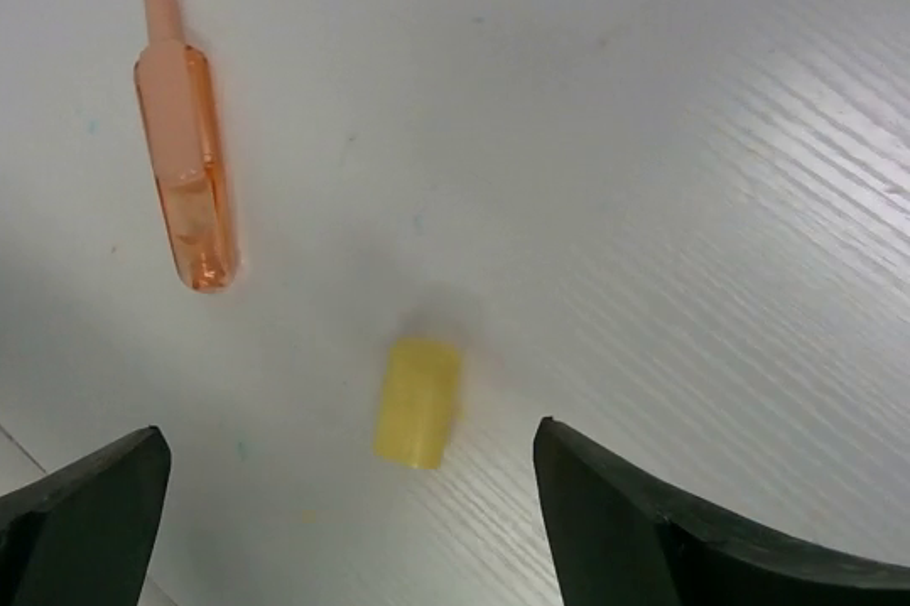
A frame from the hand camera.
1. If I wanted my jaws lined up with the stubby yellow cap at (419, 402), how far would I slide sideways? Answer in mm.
20 mm right, roughly.
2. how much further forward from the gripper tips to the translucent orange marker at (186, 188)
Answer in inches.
That'd be 4.4 in.
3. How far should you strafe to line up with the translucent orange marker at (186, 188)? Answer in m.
Roughly 0.059 m left.
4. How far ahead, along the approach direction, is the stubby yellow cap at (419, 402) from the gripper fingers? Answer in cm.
About 4.2 cm, forward only.
